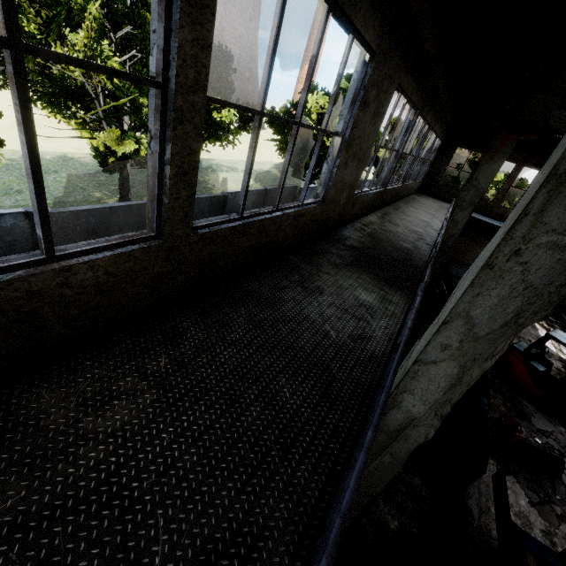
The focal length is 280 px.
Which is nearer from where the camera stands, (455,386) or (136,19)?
(455,386)

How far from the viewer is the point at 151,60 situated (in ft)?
7.33

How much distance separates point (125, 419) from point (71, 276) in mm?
1203

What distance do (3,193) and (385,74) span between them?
57.4 ft

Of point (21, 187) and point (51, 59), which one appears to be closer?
point (51, 59)

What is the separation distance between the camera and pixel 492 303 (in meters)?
1.90

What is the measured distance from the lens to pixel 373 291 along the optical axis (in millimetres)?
5273

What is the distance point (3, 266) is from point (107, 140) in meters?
12.1

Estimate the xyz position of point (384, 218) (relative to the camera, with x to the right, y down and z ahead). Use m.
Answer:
(3.81, -2.41, 10.64)

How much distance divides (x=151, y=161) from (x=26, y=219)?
17.1 ft

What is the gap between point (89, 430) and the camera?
209cm

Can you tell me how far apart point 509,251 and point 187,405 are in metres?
2.66

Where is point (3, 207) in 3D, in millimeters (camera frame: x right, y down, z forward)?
(-12464, -3367, 12602)

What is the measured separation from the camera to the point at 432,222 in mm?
12609

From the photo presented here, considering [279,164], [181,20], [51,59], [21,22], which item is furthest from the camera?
[279,164]

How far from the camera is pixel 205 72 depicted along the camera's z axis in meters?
2.36

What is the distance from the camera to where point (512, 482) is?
289 inches

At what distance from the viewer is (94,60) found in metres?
9.27

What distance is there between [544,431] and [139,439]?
12.5 meters

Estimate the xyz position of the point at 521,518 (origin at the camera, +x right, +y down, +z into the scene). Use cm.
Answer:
(556, 550, 661)

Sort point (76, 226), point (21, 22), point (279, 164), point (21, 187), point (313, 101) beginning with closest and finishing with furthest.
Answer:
point (76, 226) → point (21, 22) → point (21, 187) → point (313, 101) → point (279, 164)

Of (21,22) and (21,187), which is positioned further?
(21,187)

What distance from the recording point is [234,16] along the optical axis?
7775 centimetres
